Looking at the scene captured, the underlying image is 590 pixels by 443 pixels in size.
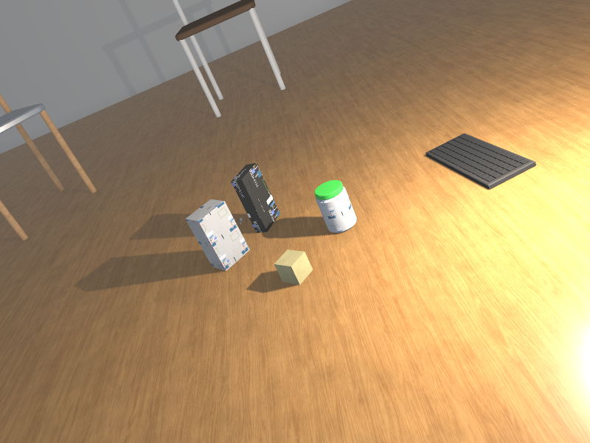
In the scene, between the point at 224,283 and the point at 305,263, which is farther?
the point at 224,283

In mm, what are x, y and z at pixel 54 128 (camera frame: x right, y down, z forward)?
(-1093, -420, 2348)

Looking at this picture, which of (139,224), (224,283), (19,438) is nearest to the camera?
(19,438)

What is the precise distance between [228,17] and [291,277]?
1822 mm

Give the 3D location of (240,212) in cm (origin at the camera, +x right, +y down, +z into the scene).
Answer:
(-17.7, -3.0, 166.3)

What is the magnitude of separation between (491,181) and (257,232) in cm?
64.5

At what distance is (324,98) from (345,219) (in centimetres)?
119.0

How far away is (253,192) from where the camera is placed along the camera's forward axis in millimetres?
1437

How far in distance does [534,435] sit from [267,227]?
92.1 cm

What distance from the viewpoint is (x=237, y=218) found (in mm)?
1632

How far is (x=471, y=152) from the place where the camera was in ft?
4.511

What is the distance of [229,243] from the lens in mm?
1378

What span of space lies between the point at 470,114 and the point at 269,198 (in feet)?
2.261

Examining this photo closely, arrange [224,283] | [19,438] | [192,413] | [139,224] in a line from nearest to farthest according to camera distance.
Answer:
[192,413]
[19,438]
[224,283]
[139,224]

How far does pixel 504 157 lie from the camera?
1.289m

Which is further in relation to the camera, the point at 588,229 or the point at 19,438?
the point at 19,438

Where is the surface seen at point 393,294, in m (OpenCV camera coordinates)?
(0.199, 0.147, 1.045)

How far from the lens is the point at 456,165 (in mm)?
1354

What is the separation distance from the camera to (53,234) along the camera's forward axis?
2202 millimetres

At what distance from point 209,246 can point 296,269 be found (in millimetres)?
290

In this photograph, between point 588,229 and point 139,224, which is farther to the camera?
point 139,224

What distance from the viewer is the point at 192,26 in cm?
265.3

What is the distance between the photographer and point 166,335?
1233mm
